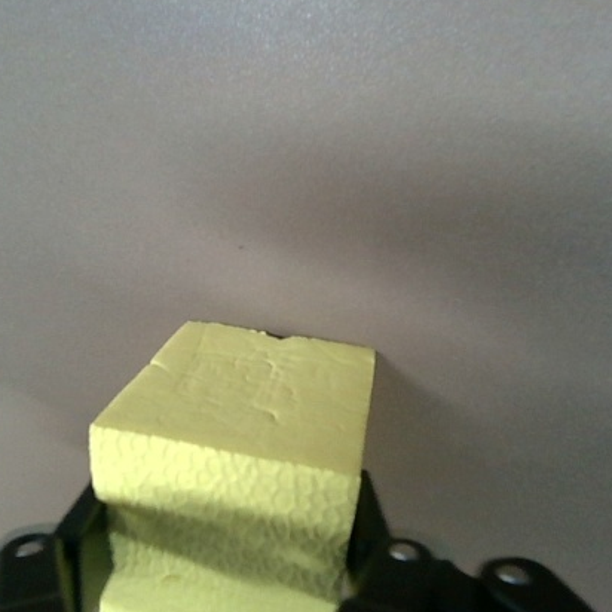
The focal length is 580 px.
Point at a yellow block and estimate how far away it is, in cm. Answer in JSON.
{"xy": [226, 453], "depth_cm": 12.3}
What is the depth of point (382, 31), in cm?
14.2
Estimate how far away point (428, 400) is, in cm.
17.4
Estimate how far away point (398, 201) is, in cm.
15.6
